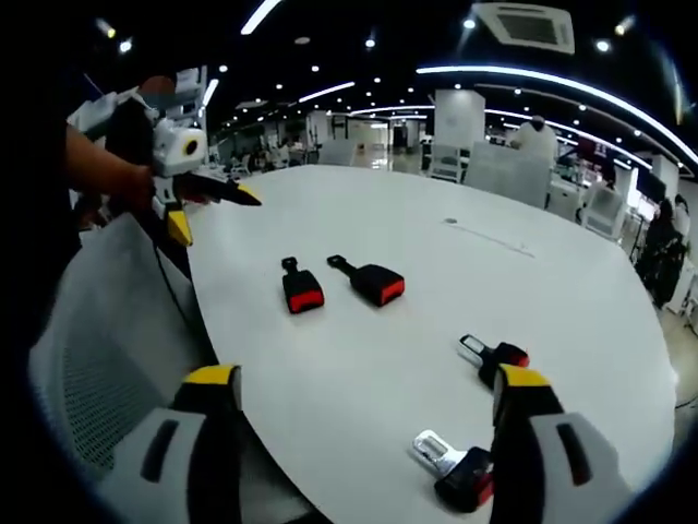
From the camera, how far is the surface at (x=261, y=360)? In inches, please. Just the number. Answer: 9.0
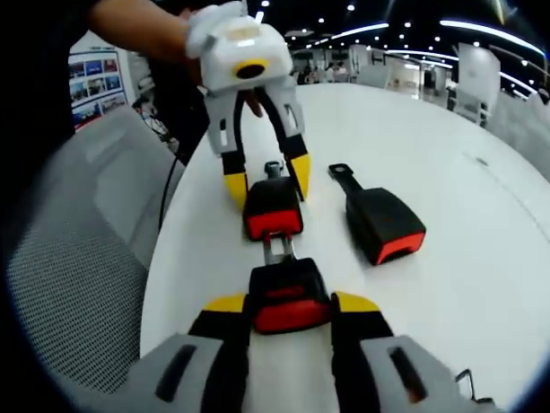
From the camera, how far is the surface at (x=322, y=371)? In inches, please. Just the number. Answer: 3.2
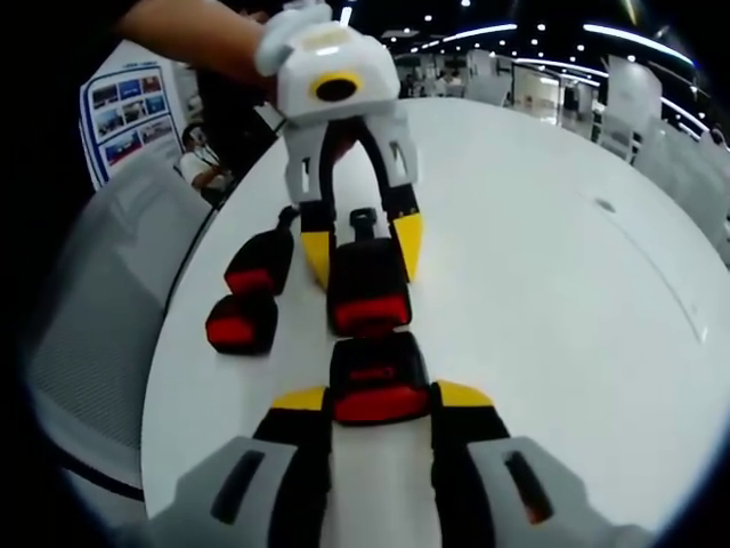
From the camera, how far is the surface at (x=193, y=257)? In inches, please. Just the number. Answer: 10.6
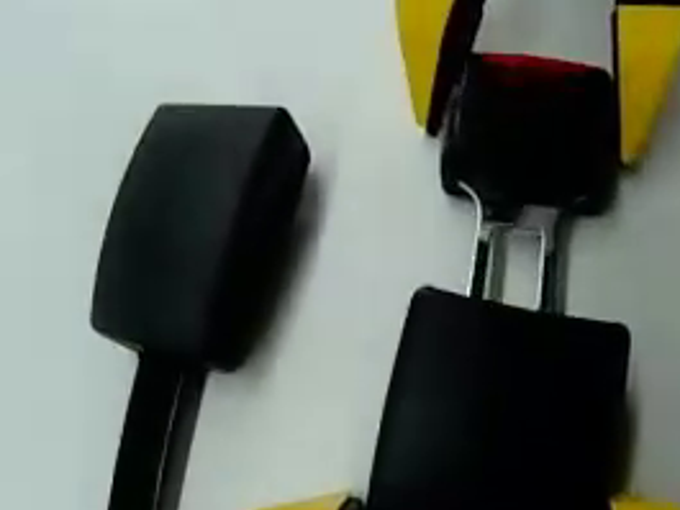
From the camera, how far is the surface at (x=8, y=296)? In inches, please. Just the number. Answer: 7.2
